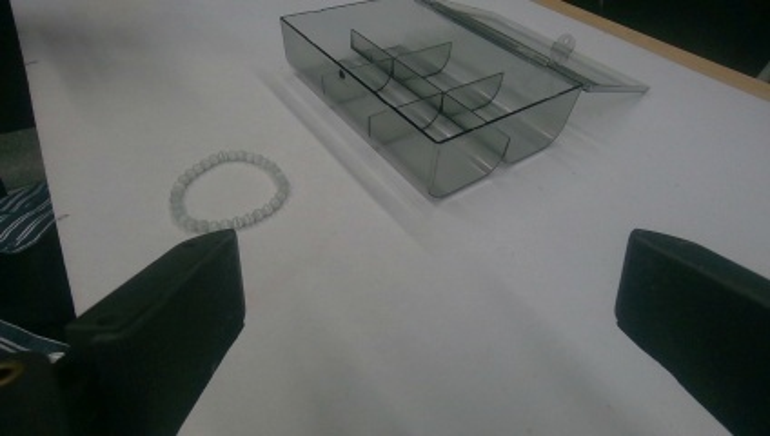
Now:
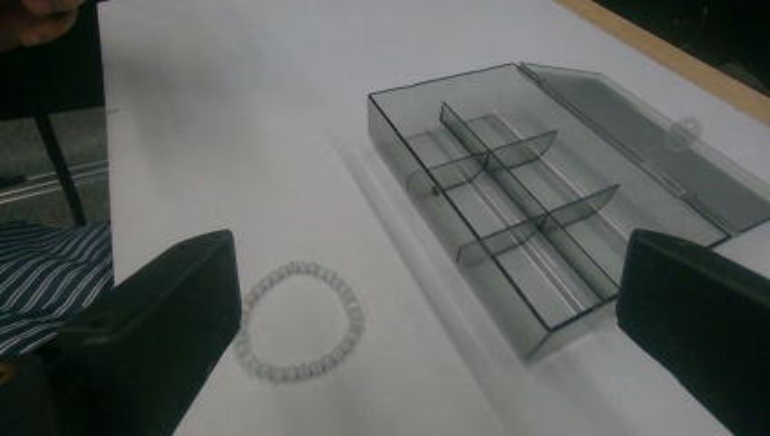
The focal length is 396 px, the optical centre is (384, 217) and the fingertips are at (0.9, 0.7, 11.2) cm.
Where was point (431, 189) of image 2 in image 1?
[348, 93]
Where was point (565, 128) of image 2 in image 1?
[459, 41]
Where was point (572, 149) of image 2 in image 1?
[469, 63]
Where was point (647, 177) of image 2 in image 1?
[521, 58]
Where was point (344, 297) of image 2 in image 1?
[272, 171]
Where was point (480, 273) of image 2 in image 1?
[395, 147]
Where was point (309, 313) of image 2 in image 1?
[240, 186]
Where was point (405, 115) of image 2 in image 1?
[316, 30]
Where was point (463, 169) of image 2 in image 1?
[374, 80]
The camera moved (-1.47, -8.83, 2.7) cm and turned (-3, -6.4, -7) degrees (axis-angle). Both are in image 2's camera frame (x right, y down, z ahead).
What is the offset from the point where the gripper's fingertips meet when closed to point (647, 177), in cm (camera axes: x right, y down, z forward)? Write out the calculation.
In image 1: (521, 58)
Lens distortion: small
Corrected for the turn = (521, 58) rotated by (3, 6.4, 7) degrees = (598, 47)
Disparity in y = 47 - 177 = -130 px
Pixels from centre = 47 - 217 = -170 px
Depth = (focal length * move down - pixels from centre * move ahead) / disparity = (396 * (-8.83) - (-170) * 2.7) / (-130) = (-3496.68 - (-459)) / (-130) = -3037.68 / (-130) = 23.4 cm
Right of the camera: about 15.7 cm
Down from the camera: about -2.4 cm
Offset = (right, down, depth) - fingertips = (15.7, -2.4, 23.4) - (0.9, 0.7, 11.2) = (14.8, -3.1, 12.2) cm
Between the fingers? no
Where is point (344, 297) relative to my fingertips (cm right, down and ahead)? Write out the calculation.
In image 1: (272, 171)
Lens distortion: small
Corrected for the turn = (272, 171) rotated by (3, 6.4, 7) degrees = (325, 141)
Disparity in y = 141 - 297 = -156 px
Pixels from centre = 141 - 217 = -76 px
Depth = (focal length * move down - pixels from centre * move ahead) / disparity = (396 * (-8.83) - (-76) * 2.7) / (-156) = (-3496.68 - (-205.2)) / (-156) = -3291.48 / (-156) = 21.1 cm
Right of the camera = (x - centre x) * depth / focal length = (344 - 384) * 21.1 / 396 = -2.1 cm
Down from the camera = (y - centre y) * depth / focal length = (297 - 217) * 21.1 / 396 = 4.3 cm
Offset = (right, down, depth) - fingertips = (-2.1, 4.3, 21.1) - (0.9, 0.7, 11.2) = (-3.0, 3.6, 9.9) cm
Between the fingers? no
